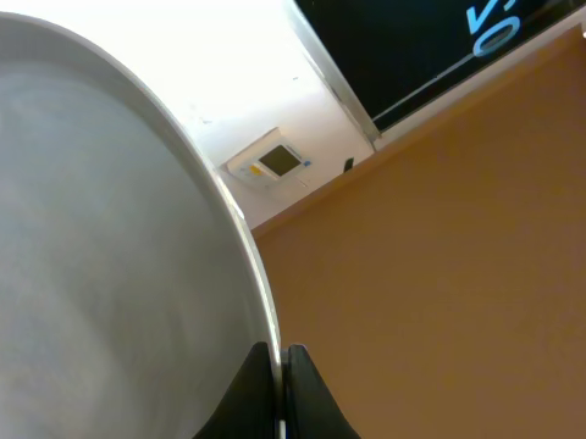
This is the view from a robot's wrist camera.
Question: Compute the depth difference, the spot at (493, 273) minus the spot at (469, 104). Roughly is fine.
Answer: -12 centimetres

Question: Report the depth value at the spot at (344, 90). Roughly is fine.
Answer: 72 centimetres

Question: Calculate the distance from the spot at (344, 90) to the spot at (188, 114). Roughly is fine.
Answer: 29 centimetres

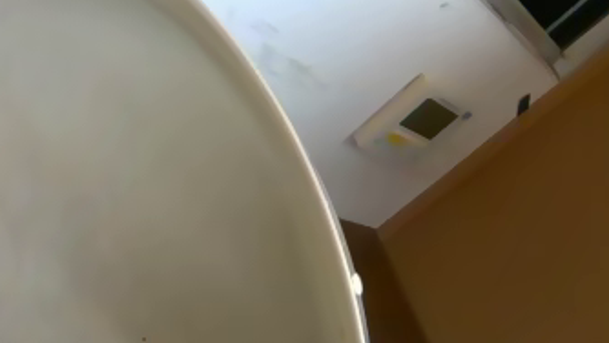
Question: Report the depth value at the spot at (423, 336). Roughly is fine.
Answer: 86 centimetres

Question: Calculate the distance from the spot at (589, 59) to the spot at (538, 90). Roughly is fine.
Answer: 9 centimetres

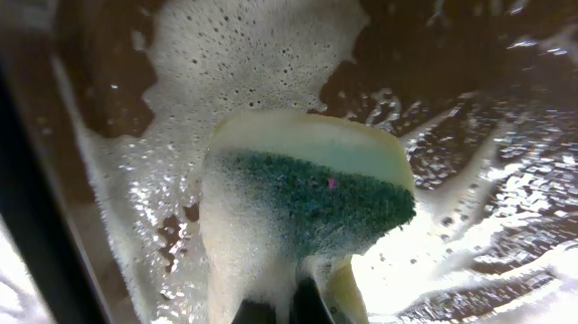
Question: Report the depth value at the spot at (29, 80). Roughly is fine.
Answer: 13 centimetres

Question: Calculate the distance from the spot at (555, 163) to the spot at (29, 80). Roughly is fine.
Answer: 23 centimetres

